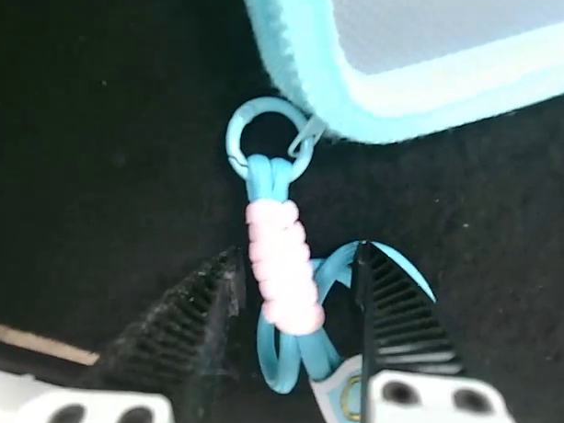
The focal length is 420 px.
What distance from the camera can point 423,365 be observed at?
0.276 ft

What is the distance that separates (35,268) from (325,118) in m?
0.10

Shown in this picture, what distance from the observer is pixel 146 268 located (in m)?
0.13

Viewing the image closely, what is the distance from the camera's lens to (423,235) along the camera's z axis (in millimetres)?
135

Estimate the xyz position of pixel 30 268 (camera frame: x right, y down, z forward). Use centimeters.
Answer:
(-7.5, 1.7, 12.5)

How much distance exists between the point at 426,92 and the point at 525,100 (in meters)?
0.03

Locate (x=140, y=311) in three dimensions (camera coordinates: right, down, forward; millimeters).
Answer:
(-45, 32, 134)

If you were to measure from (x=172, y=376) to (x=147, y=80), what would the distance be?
0.07 metres

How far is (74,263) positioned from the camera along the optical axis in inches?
4.96

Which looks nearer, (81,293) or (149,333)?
(149,333)

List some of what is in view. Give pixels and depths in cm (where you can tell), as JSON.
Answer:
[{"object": "blue cord", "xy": [285, 360]}, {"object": "zip pull ring", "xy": [235, 148]}, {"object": "pink braid", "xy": [283, 262], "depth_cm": 11.4}]

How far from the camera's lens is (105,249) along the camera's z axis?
0.412ft

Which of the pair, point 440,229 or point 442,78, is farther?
point 440,229

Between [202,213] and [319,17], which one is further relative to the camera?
[202,213]

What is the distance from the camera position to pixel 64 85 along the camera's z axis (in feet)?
0.35

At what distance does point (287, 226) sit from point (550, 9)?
0.09 metres

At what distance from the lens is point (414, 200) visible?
5.12 inches

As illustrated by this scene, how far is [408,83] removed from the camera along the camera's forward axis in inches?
3.99
